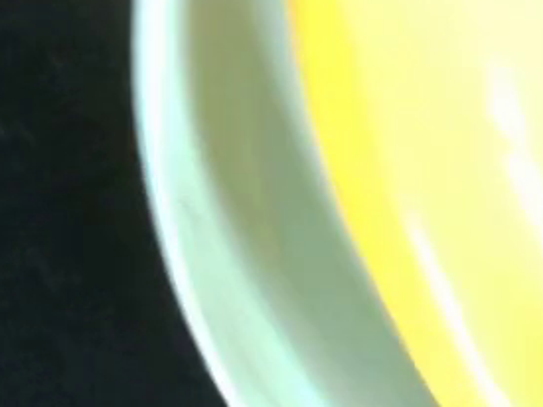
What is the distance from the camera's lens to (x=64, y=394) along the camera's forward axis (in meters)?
0.189

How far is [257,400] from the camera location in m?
0.173

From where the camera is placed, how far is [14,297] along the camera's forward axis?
0.613 ft

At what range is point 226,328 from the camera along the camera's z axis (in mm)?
172

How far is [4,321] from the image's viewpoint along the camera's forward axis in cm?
18.8

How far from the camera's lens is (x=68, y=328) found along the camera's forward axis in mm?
186

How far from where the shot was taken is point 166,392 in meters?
0.188

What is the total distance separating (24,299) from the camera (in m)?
0.186

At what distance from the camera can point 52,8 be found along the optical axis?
0.582 feet
